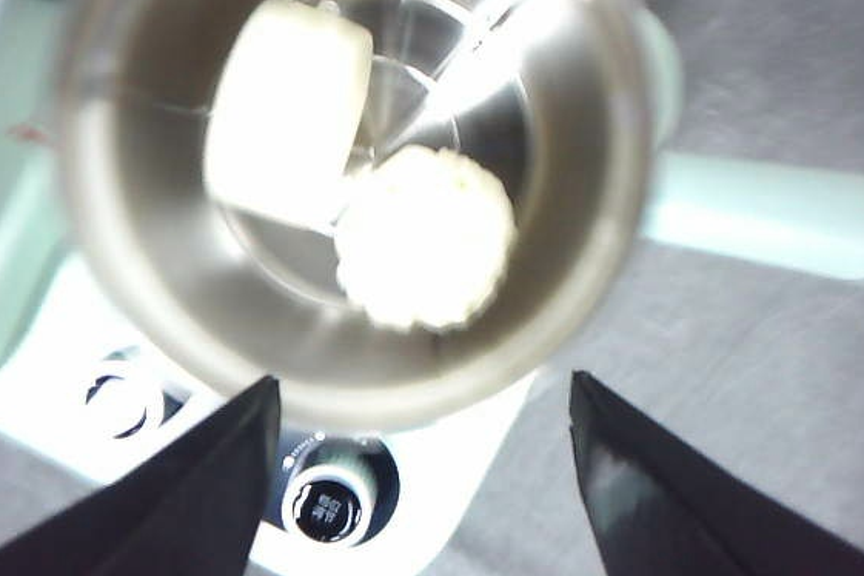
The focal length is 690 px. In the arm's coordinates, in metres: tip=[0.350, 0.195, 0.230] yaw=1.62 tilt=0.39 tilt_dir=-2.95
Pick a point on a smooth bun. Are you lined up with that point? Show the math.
Smooth bun: pixel (285, 111)
Going straight down, the gripper lands at: (440, 338)
Offset right in the image ≈ -0.042 m
Offset up in the image ≈ 0.062 m
Image right, in the arm's axes = (cos(yaw), sin(yaw)) = (cos(1.62), sin(1.62)) = (-0.049, 0.999)
Image up, in the arm's axes = (-sin(yaw), cos(yaw)) = (-0.999, -0.049)
Move = offset right × image right + offset up × image up = -0.042 × (-0.049, 0.999) + 0.062 × (-0.999, -0.049) = (-0.060, -0.045) m
Goal = tip + move = (0.350, 0.195) + (-0.060, -0.045) = (0.290, 0.150) m
Length of the move = √((-0.060)² + (-0.045)²) = 0.075 m
Lined up (within 0.02 m)? 0.075 ≥ 0.02, so no
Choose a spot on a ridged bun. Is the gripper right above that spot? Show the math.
Ridged bun: pixel (425, 237)
Going straight down, the gripper lands at: (440, 338)
Offset right in the image ≈ -0.005 m
Offset up in the image ≈ 0.028 m
Image right, in the arm's axes = (cos(yaw), sin(yaw)) = (cos(1.62), sin(1.62)) = (-0.049, 0.999)
Image up, in the arm's axes = (-sin(yaw), cos(yaw)) = (-0.999, -0.049)
Move = offset right × image right + offset up × image up = -0.005 × (-0.049, 0.999) + 0.028 × (-0.999, -0.049) = (-0.028, -0.006) m
Goal = tip + move = (0.350, 0.195) + (-0.028, -0.006) = (0.322, 0.189) m
Length of the move = √((-0.028)² + (-0.006)²) = 0.029 m
Lined up (within 0.02 m)? 0.029 ≥ 0.02, so no
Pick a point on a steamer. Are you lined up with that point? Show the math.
Steamer: pixel (564, 293)
Going straight down, the gripper lands at: (440, 338)
Offset right in the image ≈ 0.033 m
Offset up in the image ≈ 0.014 m
Image right, in the arm's axes = (cos(yaw), sin(yaw)) = (cos(1.62), sin(1.62)) = (-0.049, 0.999)
Image up, in the arm's axes = (-sin(yaw), cos(yaw)) = (-0.999, -0.049)
Move = offset right × image right + offset up × image up = 0.033 × (-0.049, 0.999) + 0.014 × (-0.999, -0.049) = (-0.016, 0.032) m
Goal = tip + move = (0.350, 0.195) + (-0.016, 0.032) = (0.334, 0.227) m
Length of the move = √((-0.016)² + 0.032²) = 0.036 m
Lined up (within 0.02 m)? 0.036 ≥ 0.02, so no
